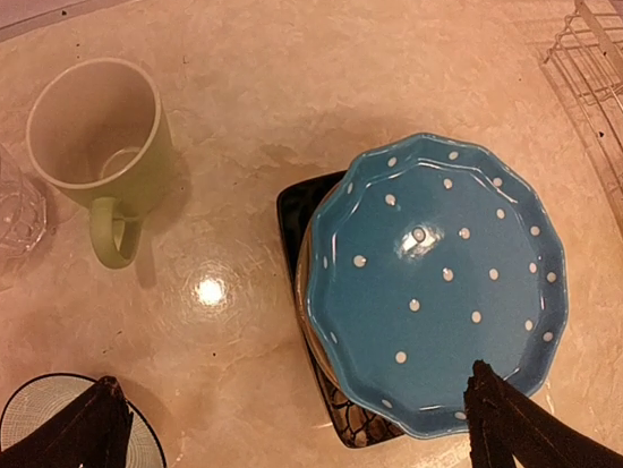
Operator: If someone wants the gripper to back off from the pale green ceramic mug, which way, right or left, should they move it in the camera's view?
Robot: Right.
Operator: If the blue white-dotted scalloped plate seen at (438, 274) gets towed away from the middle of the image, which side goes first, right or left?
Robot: Right.
